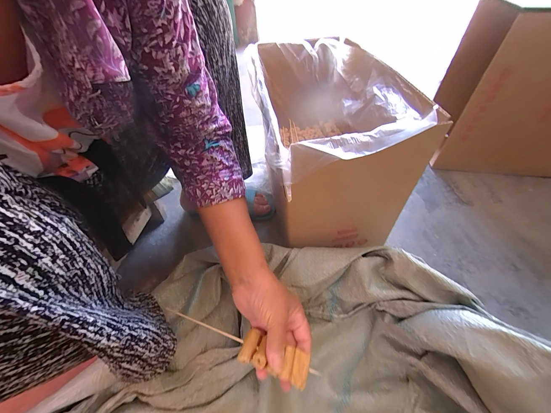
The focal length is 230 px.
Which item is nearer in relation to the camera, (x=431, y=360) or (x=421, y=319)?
(x=421, y=319)

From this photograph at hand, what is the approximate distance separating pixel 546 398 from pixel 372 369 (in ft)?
0.677

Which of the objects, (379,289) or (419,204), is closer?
(379,289)

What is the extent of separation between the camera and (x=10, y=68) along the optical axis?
0.155 m

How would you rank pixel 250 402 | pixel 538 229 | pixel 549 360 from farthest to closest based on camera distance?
pixel 538 229
pixel 250 402
pixel 549 360

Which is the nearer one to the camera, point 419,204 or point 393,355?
point 393,355

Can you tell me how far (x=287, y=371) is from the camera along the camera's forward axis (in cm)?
28.1

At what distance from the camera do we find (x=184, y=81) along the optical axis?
9.83 inches

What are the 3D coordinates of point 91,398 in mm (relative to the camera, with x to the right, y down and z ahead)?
(-248, 259, 317)

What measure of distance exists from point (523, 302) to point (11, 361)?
28.15 inches

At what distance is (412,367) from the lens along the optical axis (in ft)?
1.241

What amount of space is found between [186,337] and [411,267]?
0.363m

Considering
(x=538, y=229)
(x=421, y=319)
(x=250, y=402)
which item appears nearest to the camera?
(x=421, y=319)

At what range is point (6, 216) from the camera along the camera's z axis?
137 mm

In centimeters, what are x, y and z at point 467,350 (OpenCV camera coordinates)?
(21.9, 16.4, 26.8)

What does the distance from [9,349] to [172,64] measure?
0.830 feet

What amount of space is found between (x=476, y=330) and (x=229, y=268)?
0.301m

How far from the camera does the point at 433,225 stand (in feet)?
1.888

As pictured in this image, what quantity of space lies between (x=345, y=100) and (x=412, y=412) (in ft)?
1.801

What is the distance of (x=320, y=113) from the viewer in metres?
0.602

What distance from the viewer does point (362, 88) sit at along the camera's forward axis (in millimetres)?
462

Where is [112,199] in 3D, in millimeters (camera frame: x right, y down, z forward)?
(-259, -12, 374)

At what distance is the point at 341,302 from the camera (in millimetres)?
379
